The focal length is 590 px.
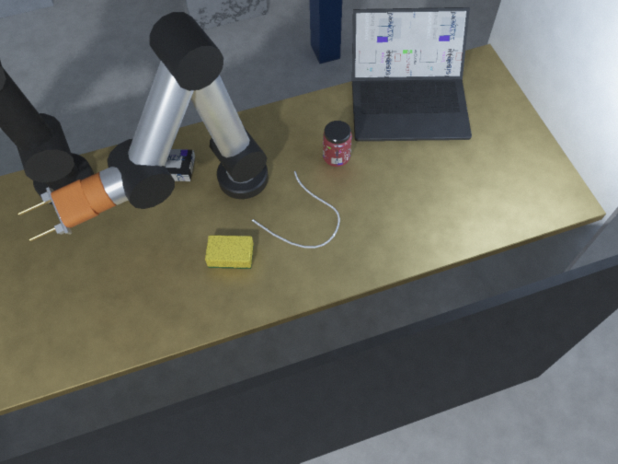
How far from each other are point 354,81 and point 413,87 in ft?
0.535

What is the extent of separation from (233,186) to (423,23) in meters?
0.670

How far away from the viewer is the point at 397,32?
1.585m

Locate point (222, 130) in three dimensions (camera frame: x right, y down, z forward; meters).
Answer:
(-0.185, -0.217, 1.262)

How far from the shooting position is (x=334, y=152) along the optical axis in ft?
4.801

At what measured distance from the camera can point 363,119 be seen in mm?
1581

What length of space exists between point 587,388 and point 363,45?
1429 mm

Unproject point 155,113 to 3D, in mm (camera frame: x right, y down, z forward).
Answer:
(-286, -221, 1106)

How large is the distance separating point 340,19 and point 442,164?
1.406 meters

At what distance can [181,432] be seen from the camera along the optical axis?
115.8 cm

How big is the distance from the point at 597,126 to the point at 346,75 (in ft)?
5.290

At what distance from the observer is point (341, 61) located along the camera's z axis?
2876 mm

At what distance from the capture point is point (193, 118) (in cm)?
272.0

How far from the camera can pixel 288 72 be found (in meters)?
2.847

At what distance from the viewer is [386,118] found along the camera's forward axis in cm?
158.1

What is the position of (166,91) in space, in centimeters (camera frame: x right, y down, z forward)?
(-26.1, -25.8, 108.7)

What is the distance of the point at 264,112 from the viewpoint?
1.614 metres
